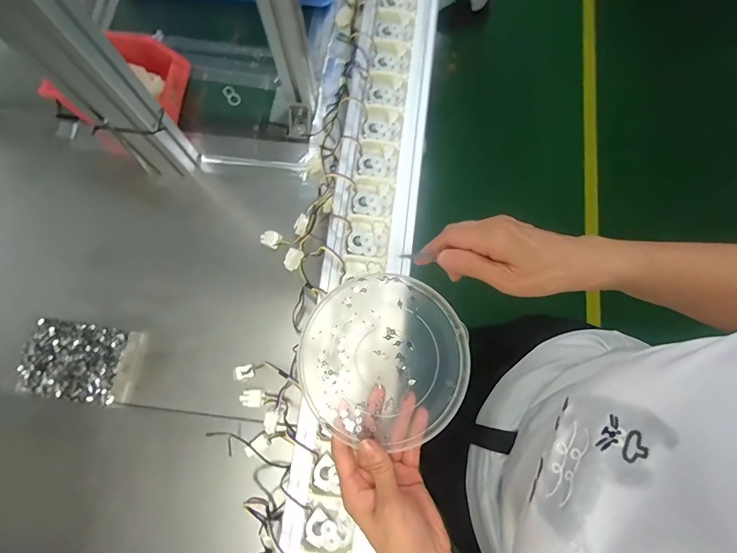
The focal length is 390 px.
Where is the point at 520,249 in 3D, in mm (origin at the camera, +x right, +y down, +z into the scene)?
(123, -22, 312)

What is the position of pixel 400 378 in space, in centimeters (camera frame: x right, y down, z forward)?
(3.0, 9.4, 35.8)

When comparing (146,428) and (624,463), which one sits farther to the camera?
(146,428)

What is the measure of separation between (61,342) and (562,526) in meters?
0.654

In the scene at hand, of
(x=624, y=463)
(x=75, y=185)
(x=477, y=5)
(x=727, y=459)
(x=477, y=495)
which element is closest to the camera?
(x=727, y=459)

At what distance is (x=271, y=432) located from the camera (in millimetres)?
535

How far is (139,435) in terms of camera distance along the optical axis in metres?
0.572

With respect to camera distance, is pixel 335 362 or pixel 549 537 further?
pixel 335 362

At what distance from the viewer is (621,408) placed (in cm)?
22.6

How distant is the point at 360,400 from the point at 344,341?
5.5 centimetres

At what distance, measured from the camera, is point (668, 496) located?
0.607 feet

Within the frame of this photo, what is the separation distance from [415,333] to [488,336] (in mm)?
255

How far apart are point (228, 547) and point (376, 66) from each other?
29.36 inches

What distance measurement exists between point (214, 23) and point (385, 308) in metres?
0.742

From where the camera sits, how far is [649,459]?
202 mm

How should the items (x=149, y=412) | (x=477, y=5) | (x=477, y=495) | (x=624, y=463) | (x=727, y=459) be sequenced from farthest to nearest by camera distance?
1. (x=477, y=5)
2. (x=149, y=412)
3. (x=477, y=495)
4. (x=624, y=463)
5. (x=727, y=459)

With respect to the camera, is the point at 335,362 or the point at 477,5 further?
the point at 477,5

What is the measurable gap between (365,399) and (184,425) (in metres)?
0.357

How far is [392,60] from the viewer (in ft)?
1.709

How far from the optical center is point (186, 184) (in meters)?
0.679

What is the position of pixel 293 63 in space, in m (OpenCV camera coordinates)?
(-0.107, -0.306, 0.560)

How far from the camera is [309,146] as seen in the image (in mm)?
651

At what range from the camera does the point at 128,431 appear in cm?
56.7
